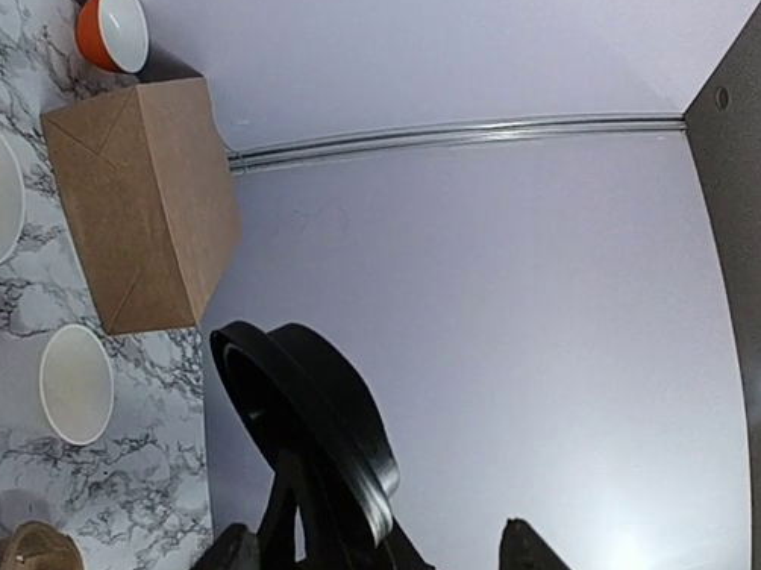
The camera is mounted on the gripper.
(1) Does the cup at (49, 402) lie on the left-hand or right-hand side of the gripper?
Solution: left
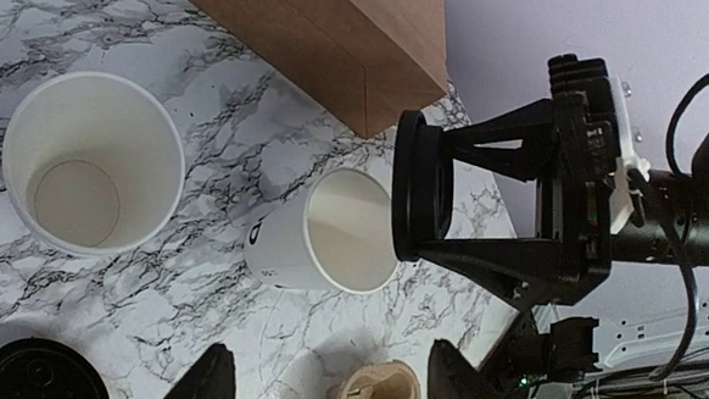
(2) Does the lid lie on the left-hand or right-hand side of the gripper?
Solution: left
